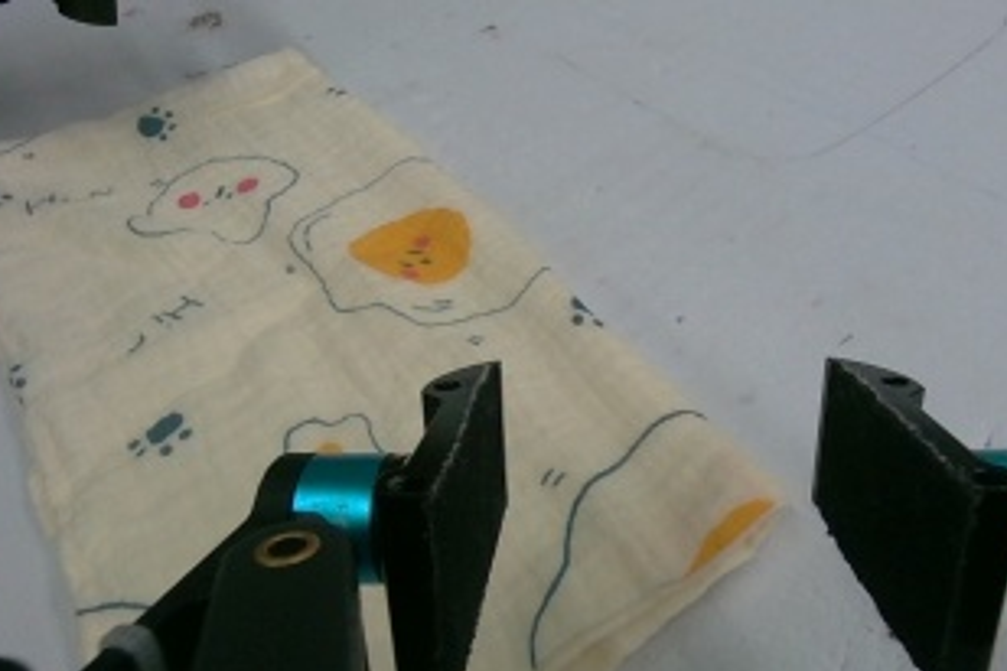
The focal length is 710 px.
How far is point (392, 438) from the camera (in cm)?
18.2
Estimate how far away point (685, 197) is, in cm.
22.7
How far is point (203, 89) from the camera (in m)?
0.285
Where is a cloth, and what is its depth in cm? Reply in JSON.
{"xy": [236, 268], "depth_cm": 22.8}
